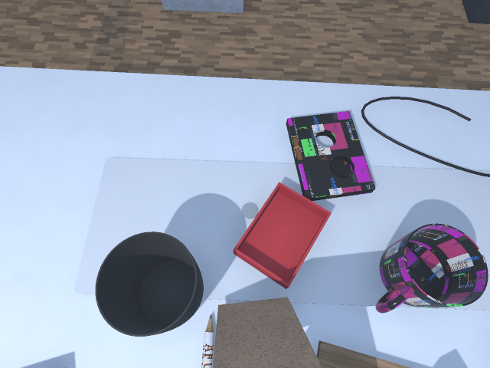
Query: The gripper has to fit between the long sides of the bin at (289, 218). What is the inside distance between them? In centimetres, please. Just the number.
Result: 7.9
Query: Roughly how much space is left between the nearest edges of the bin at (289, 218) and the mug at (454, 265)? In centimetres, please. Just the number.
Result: 8.8
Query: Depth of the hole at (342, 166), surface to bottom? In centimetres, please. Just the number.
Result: 1.0
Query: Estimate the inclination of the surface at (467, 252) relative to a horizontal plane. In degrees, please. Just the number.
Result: 89
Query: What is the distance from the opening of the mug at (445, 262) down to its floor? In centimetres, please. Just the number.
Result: 7.5
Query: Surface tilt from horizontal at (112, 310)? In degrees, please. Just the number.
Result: 89
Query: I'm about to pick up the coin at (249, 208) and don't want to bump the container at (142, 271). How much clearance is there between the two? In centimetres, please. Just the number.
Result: 10.0
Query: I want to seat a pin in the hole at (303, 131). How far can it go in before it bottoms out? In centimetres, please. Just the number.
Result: 0.4
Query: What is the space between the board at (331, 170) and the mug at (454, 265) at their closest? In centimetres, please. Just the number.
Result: 7.9
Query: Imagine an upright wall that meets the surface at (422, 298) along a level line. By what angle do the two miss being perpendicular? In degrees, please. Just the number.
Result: 90
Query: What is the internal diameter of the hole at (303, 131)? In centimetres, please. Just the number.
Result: 1.9
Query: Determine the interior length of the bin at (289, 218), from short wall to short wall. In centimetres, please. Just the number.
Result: 11.2
